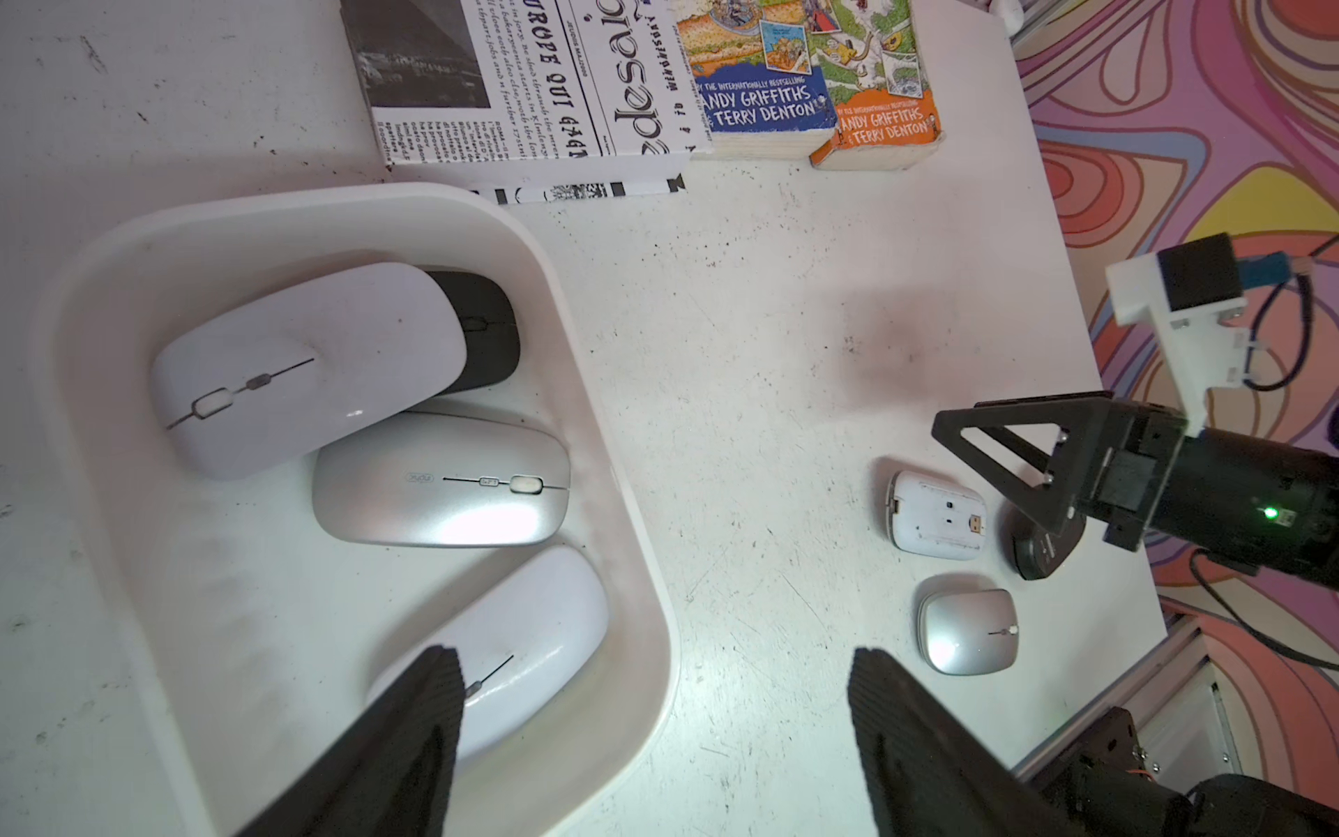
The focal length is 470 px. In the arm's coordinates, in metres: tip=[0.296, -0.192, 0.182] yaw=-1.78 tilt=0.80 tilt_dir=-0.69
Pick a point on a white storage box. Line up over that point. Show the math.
White storage box: at (267, 614)
Where the gripper would land: (538, 587)
Error right in the image ≈ -0.109 m
Error up in the image ≈ -0.007 m
Image right, in the arm's axes = (cos(yaw), sin(yaw)) = (cos(-1.78), sin(-1.78)) = (-0.208, -0.978)
Image up, in the arm's axes = (-sin(yaw), cos(yaw)) = (0.978, -0.208)
Move = error right × image right + error up × image up = -0.109 × (-0.208, -0.978) + (-0.007) × (0.978, -0.208) = (0.016, 0.108) m
Goal = tip + move = (0.296, -0.192) + (0.016, 0.108) = (0.312, -0.084) m
Length of the move = √(0.016² + 0.108²) = 0.109 m
Lined up already (within 0.02 m)? 0.109 ≥ 0.02, so no
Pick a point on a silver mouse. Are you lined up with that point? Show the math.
Silver mouse: at (429, 480)
Where the gripper would land: (538, 587)
Error right in the image ≈ -0.052 m
Error up in the image ≈ 0.046 m
Image right, in the arm's axes = (cos(yaw), sin(yaw)) = (cos(-1.78), sin(-1.78)) = (-0.208, -0.978)
Image up, in the arm's axes = (-sin(yaw), cos(yaw)) = (0.978, -0.208)
Move = error right × image right + error up × image up = -0.052 × (-0.208, -0.978) + 0.046 × (0.978, -0.208) = (0.056, 0.041) m
Goal = tip + move = (0.296, -0.192) + (0.056, 0.041) = (0.352, -0.151) m
Length of the move = √(0.056² + 0.041²) = 0.069 m
Lined up (within 0.02 m)? 0.069 ≥ 0.02, so no
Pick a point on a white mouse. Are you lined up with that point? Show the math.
White mouse: at (314, 361)
Where the gripper would land: (538, 587)
Error right in the image ≈ -0.097 m
Error up in the image ≈ 0.088 m
Image right, in the arm's axes = (cos(yaw), sin(yaw)) = (cos(-1.78), sin(-1.78)) = (-0.208, -0.978)
Image up, in the arm's axes = (-sin(yaw), cos(yaw)) = (0.978, -0.208)
Move = error right × image right + error up × image up = -0.097 × (-0.208, -0.978) + 0.088 × (0.978, -0.208) = (0.106, 0.077) m
Goal = tip + move = (0.296, -0.192) + (0.106, 0.077) = (0.402, -0.115) m
Length of the move = √(0.106² + 0.077²) = 0.131 m
Lined up (within 0.02 m)? 0.131 ≥ 0.02, so no
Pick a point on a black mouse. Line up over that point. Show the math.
Black mouse: at (481, 303)
Where the gripper would land: (538, 587)
Error right in the image ≈ -0.037 m
Error up in the image ≈ 0.130 m
Image right, in the arm's axes = (cos(yaw), sin(yaw)) = (cos(-1.78), sin(-1.78)) = (-0.208, -0.978)
Image up, in the arm's axes = (-sin(yaw), cos(yaw)) = (0.978, -0.208)
Move = error right × image right + error up × image up = -0.037 × (-0.208, -0.978) + 0.130 × (0.978, -0.208) = (0.135, 0.009) m
Goal = tip + move = (0.296, -0.192) + (0.135, 0.009) = (0.431, -0.183) m
Length of the move = √(0.135² + 0.009²) = 0.135 m
Lined up already (within 0.02 m)? 0.135 ≥ 0.02, so no
